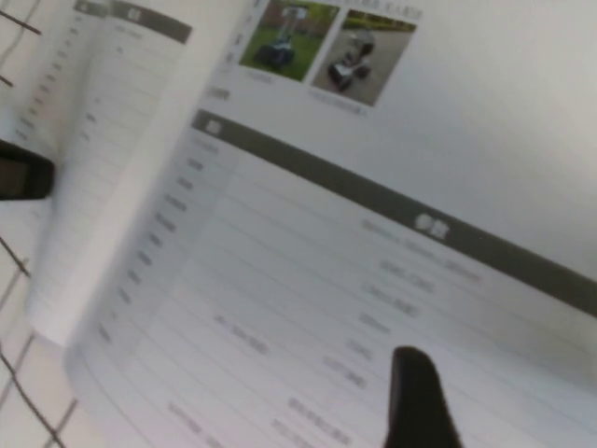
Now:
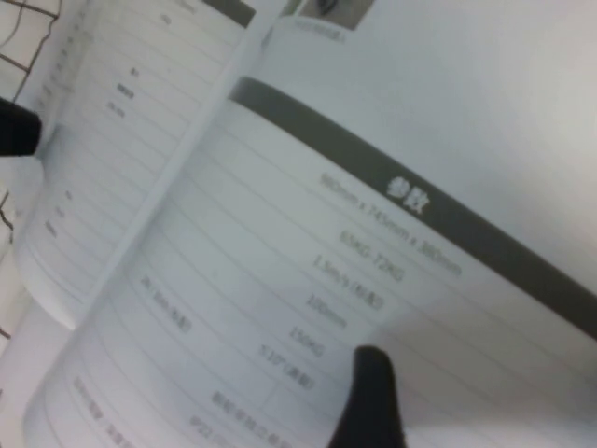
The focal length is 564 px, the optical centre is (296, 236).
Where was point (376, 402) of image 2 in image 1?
on the gripper
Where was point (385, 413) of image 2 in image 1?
on the gripper
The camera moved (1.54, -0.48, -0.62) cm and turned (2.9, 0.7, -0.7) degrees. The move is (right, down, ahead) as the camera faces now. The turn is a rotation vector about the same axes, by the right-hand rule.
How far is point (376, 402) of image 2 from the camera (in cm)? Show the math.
Same point in image 1: it moves with the camera, so can't triangulate
Depth ≈ 9.2 cm
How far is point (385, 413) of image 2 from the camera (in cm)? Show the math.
Same point in image 1: it moves with the camera, so can't triangulate
Depth ≈ 8.9 cm
